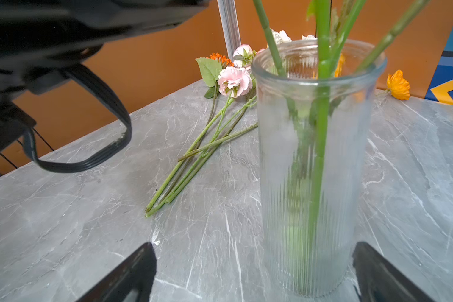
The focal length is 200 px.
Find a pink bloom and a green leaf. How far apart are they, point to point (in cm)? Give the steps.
Pink bloom: at (234, 76), depth: about 45.3 cm
Green leaf: at (210, 66), depth: about 57.6 cm
Gap in the image plane: about 10.1 cm
Depth gap = 57.6 - 45.3 = 12.3 cm
Total distance = sqrt(gap in the image plane^2 + depth gap^2) = sqrt(10.1^2 + 12.3^2) = 15.9 cm
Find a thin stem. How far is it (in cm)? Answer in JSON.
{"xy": [194, 152], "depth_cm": 35.8}
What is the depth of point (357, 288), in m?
0.193
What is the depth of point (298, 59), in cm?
12.9
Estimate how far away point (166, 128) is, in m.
0.465
